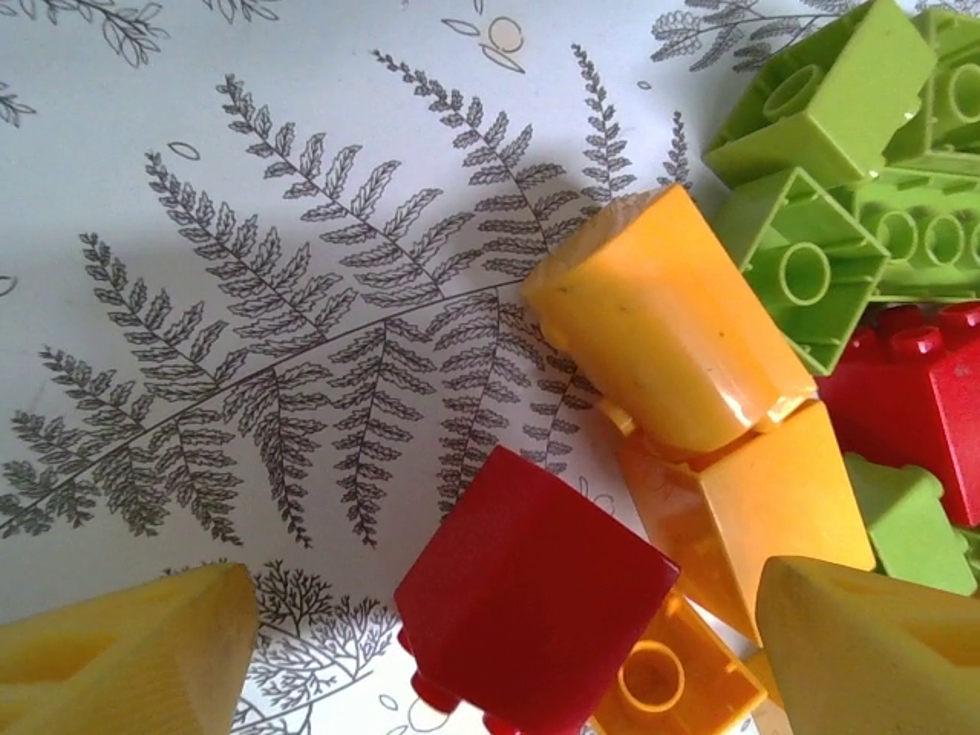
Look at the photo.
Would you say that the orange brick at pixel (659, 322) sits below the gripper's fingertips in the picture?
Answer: No.
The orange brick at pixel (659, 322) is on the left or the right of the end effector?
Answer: Right.
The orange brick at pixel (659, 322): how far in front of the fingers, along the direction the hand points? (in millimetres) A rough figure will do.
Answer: 25 mm.
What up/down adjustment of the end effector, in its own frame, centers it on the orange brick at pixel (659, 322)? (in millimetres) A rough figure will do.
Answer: Up by 35 mm.
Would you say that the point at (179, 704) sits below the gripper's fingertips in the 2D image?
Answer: Yes.
